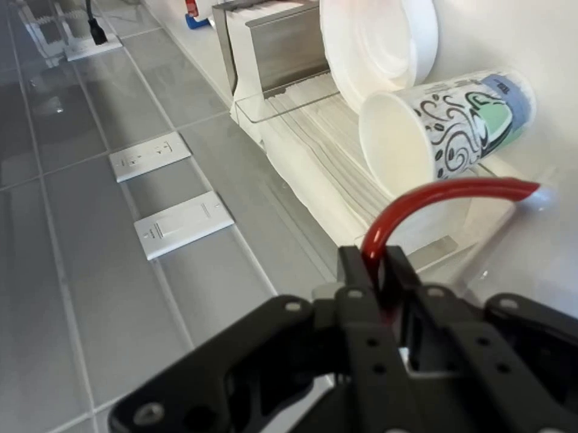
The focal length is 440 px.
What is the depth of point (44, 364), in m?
0.44
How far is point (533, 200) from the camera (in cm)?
18.5
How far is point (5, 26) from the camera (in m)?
1.00
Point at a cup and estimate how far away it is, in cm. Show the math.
Position in the image: (436, 125)
Opposite edges: (434, 83), (464, 170)
Span in pixels = √((464 - 434)² + (170 - 83)²) = 92 px
True span ≈ 6.6 cm
Depth = focal length · true span / span in pixels = 440 · 6.6 / 92 = 31.6 cm
